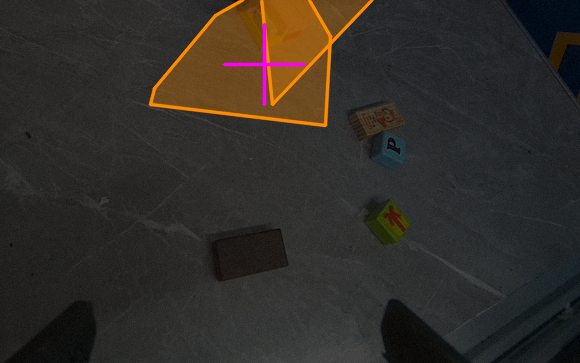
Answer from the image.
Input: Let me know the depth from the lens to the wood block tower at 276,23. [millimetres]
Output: 311 mm
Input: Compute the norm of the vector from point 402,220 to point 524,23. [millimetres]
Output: 594 mm
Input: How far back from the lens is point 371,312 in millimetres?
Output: 303 mm
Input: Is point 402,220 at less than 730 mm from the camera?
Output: yes
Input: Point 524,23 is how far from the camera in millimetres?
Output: 663 mm
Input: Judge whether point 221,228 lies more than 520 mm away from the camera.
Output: no
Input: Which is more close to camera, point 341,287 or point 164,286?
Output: point 164,286
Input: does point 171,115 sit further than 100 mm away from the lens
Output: yes
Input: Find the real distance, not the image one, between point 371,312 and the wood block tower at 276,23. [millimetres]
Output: 281 mm
